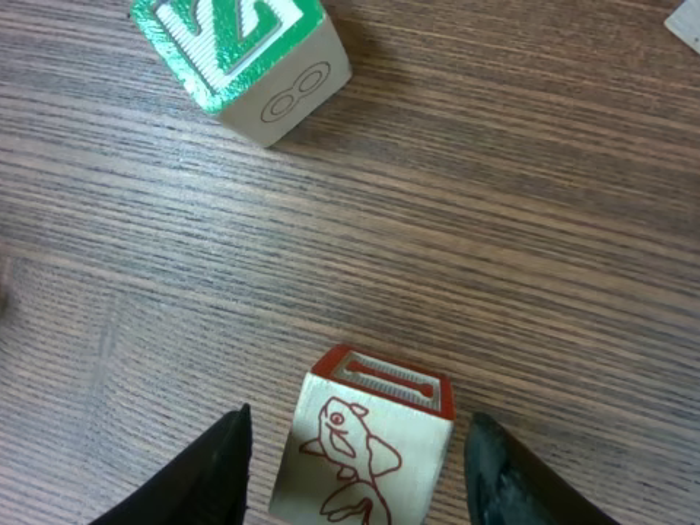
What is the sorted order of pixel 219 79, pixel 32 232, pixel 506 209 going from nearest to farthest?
pixel 219 79 < pixel 506 209 < pixel 32 232

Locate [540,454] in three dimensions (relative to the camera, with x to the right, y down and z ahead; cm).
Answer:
(4.6, 4.6, 11.2)

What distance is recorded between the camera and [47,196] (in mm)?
133

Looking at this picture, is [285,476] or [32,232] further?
[32,232]

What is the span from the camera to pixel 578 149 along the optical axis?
108mm

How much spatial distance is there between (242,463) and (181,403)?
0.045 m

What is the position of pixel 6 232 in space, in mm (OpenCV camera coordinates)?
(-98, -9, 135)

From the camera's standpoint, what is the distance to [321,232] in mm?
120

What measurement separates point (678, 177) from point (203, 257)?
0.382 ft

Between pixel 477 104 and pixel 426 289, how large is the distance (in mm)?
46

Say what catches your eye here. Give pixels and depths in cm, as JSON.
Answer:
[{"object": "green-marked cube", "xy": [239, 51], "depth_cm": 9.0}, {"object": "red-fish cube", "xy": [363, 444], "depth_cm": 8.9}]

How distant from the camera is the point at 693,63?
0.340ft

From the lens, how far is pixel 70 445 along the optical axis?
13.4cm

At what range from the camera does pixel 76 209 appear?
13.1cm

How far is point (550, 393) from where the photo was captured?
11.1cm

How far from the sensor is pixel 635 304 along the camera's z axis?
10.8 cm

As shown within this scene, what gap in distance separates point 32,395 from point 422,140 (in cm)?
12.9

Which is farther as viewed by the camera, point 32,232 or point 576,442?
point 32,232
